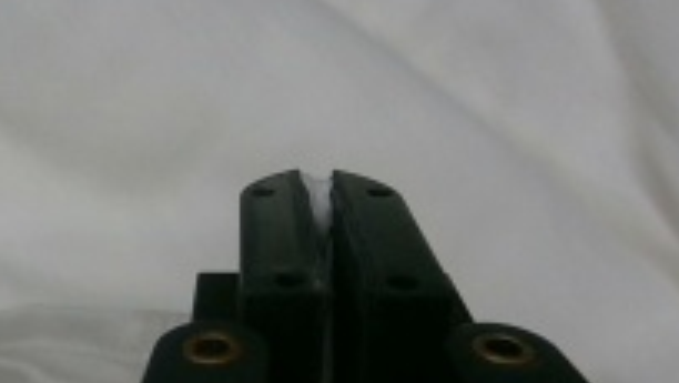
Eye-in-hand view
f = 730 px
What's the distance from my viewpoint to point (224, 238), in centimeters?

20.3 cm

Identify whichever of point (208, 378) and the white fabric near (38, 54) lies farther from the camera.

the white fabric near (38, 54)

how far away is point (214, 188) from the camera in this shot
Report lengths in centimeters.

21.3 cm

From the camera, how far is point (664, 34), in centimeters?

26.1 cm

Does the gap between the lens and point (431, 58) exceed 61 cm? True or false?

false

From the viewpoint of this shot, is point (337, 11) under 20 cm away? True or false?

false

